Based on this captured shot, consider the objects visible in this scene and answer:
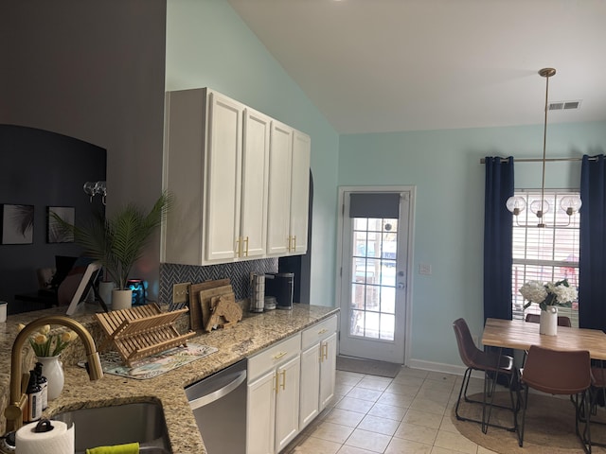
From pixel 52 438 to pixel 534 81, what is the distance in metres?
4.13

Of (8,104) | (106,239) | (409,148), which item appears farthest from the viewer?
(409,148)

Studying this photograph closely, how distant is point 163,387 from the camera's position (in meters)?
2.00

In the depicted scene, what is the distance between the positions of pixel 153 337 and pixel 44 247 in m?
3.05

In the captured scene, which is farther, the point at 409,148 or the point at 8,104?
the point at 409,148

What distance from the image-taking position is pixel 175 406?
1.81 metres

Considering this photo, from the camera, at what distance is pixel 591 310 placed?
439 cm

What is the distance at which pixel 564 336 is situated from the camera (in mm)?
3914

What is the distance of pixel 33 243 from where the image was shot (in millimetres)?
4734

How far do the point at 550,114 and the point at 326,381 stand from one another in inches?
129

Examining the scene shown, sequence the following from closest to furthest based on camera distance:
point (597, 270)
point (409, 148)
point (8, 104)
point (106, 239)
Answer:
1. point (106, 239)
2. point (8, 104)
3. point (597, 270)
4. point (409, 148)

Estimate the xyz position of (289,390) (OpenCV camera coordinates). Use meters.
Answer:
(-0.09, 1.10, 3.14)

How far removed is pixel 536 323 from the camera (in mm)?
4375

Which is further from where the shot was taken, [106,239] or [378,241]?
[378,241]

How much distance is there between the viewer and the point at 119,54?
2941 millimetres

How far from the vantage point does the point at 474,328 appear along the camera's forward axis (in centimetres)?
498

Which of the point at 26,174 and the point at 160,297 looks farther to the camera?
the point at 26,174

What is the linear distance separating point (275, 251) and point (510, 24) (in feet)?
7.44

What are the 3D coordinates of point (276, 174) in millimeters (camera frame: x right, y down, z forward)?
(-194, -391, 3453)

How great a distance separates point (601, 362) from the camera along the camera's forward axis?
13.7ft

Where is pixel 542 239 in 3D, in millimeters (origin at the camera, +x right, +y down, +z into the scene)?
(2435, 130, 4730)

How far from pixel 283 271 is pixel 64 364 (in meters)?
2.95

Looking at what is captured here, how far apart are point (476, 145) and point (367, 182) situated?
49.0 inches
